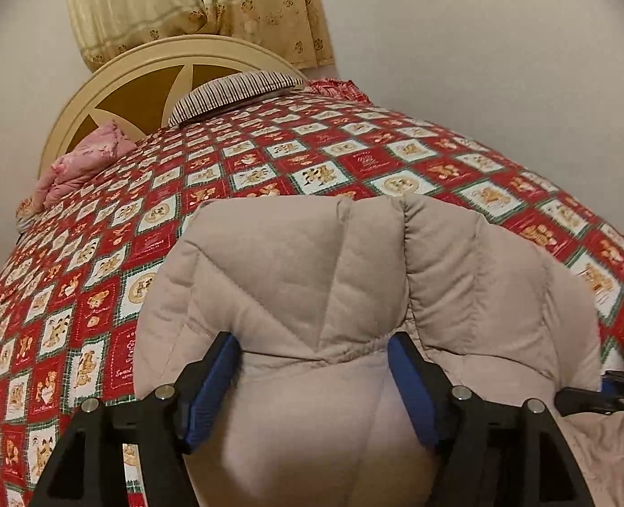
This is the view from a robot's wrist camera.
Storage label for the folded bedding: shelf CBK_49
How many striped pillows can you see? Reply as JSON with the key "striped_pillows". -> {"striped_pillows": 1}
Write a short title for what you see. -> Gripper at a quilted item on a bed
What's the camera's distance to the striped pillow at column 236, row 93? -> Approx. 108.4 cm.
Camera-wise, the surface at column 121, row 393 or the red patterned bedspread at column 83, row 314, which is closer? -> The surface at column 121, row 393.
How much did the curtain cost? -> I can't tell the curtain's price from what I see.
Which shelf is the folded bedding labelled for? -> Shelf CBK_49
